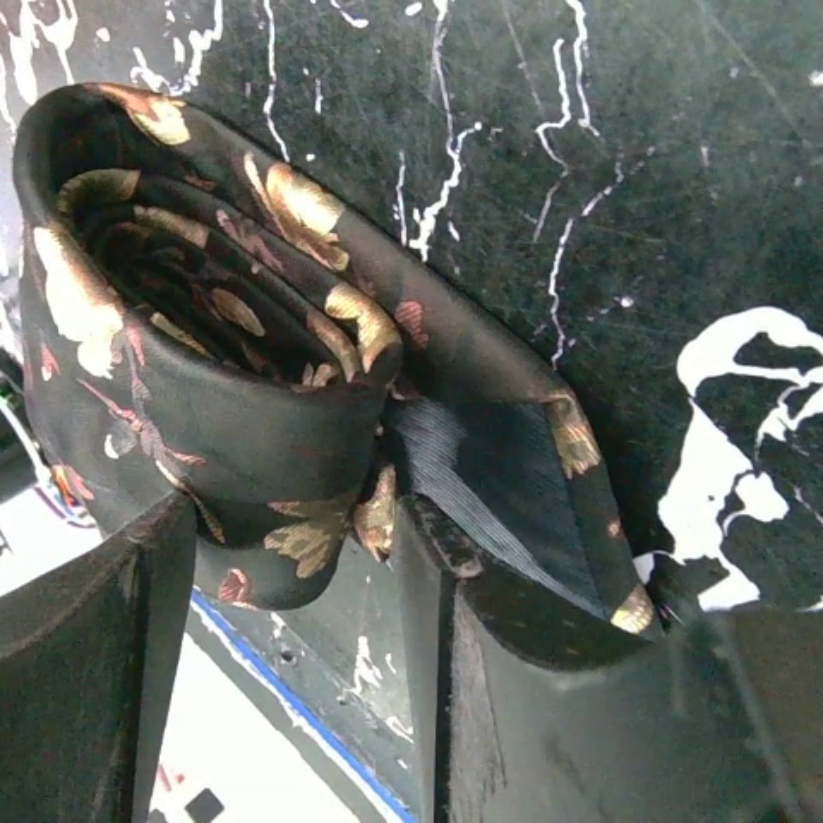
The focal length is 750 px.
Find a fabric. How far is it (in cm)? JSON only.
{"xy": [246, 330], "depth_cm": 16.9}
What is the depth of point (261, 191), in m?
0.154
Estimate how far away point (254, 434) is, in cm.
12.5
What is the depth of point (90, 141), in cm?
15.9
